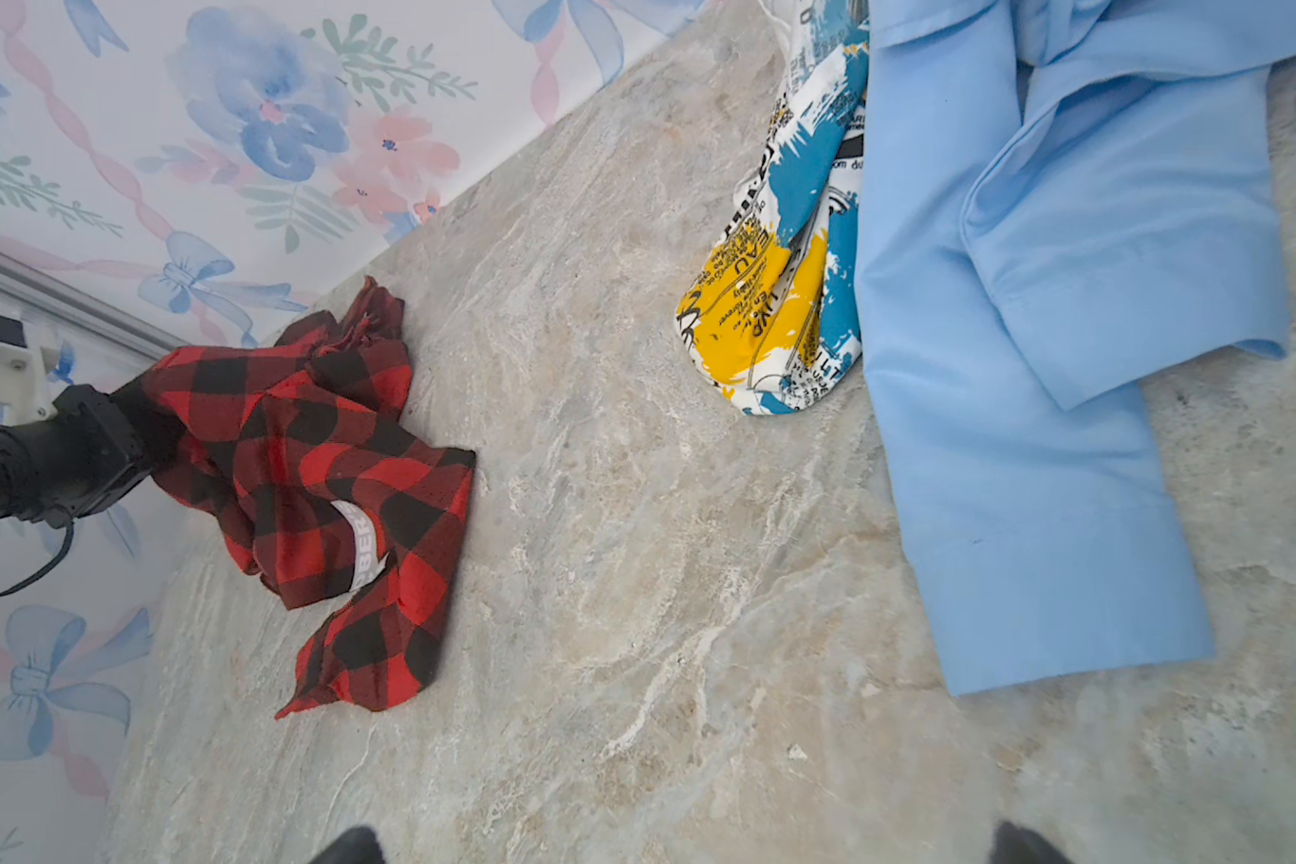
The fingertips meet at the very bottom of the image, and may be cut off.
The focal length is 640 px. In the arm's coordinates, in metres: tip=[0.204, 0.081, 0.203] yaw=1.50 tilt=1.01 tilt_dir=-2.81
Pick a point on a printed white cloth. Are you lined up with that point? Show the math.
Printed white cloth: pixel (792, 256)
Going straight down, the gripper lands at: (956, 826)
Error right in the image ≈ -0.031 m
Error up in the image ≈ 0.250 m
Image right, in the arm's axes = (cos(yaw), sin(yaw)) = (cos(1.50), sin(1.50)) = (0.071, 0.997)
Image up, in the arm's axes = (-sin(yaw), cos(yaw)) = (-0.997, 0.071)
Move = error right × image right + error up × image up = -0.031 × (0.071, 0.997) + 0.250 × (-0.997, 0.071) = (-0.251, -0.013) m
Target = tip + move = (0.204, 0.081) + (-0.251, -0.013) = (-0.047, 0.068) m
Length of the move = √((-0.251)² + (-0.013)²) = 0.251 m
Lined up (within 0.02 m)? 0.251 ≥ 0.02, so no
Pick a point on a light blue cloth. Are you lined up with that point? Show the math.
Light blue cloth: pixel (1058, 226)
Going straight down, the gripper lands at: (956, 826)
Error right in the image ≈ 0.084 m
Error up in the image ≈ 0.211 m
Image right, in the arm's axes = (cos(yaw), sin(yaw)) = (cos(1.50), sin(1.50)) = (0.071, 0.997)
Image up, in the arm's axes = (-sin(yaw), cos(yaw)) = (-0.997, 0.071)
Move = error right × image right + error up × image up = 0.084 × (0.071, 0.997) + 0.211 × (-0.997, 0.071) = (-0.204, 0.099) m
Target = tip + move = (0.204, 0.081) + (-0.204, 0.099) = (0.000, 0.180) m
Length of the move = √((-0.204)² + 0.099²) = 0.227 m
Lined up (within 0.02 m)? 0.227 ≥ 0.02, so no
